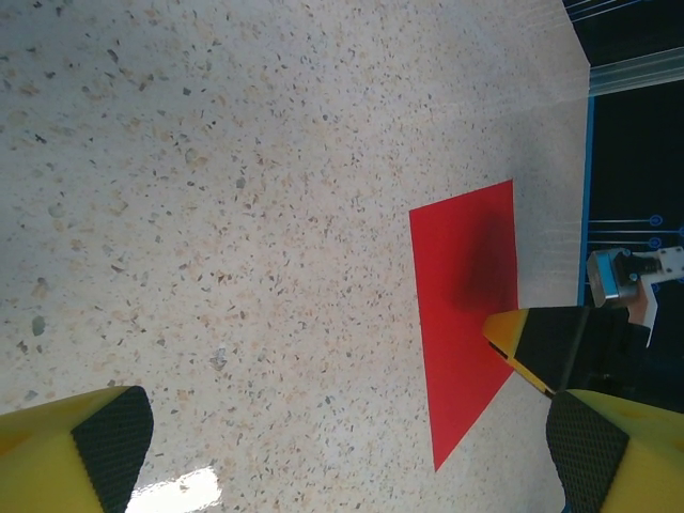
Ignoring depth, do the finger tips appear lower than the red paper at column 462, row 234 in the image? yes
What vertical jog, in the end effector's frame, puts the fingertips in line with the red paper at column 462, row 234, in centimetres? down by 6.2
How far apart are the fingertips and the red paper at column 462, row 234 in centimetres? 26.0
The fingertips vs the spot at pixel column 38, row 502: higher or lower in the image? higher
